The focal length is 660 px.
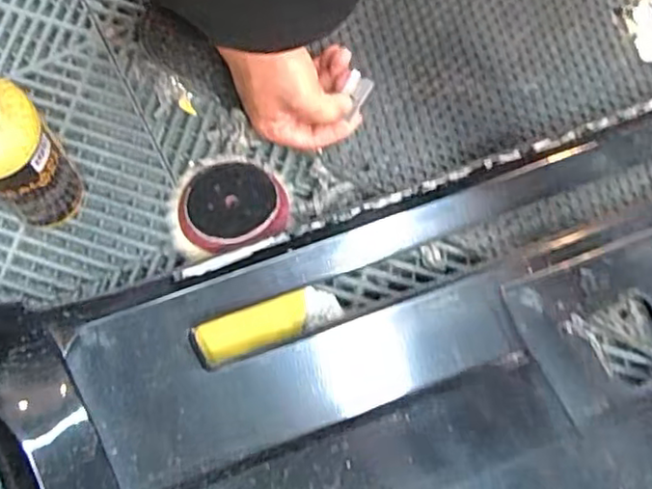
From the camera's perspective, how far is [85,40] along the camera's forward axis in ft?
1.81

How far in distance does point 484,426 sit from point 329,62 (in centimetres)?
30.0

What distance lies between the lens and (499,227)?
0.56 meters

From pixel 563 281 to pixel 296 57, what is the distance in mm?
277

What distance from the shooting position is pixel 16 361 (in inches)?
18.14

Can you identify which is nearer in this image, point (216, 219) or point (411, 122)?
point (216, 219)

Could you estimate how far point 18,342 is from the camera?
0.46 meters

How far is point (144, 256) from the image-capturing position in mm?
533

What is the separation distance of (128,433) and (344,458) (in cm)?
15.6

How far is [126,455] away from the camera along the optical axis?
0.46 metres

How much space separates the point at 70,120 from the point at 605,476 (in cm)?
48.9

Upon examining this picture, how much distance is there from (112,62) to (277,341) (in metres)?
0.28

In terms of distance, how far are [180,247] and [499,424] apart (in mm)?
271

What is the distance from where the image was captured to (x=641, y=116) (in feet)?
1.84

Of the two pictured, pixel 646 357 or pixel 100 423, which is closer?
pixel 100 423

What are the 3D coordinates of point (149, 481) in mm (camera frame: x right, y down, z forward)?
(-127, 167, 460)

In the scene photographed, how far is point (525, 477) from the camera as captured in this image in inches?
19.38

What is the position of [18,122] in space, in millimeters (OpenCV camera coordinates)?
(-185, -74, 369)

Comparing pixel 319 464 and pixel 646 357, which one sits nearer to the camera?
pixel 319 464

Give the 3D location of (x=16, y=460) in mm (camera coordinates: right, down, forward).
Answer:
(-227, 158, 461)

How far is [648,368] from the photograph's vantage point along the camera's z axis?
22.58 inches
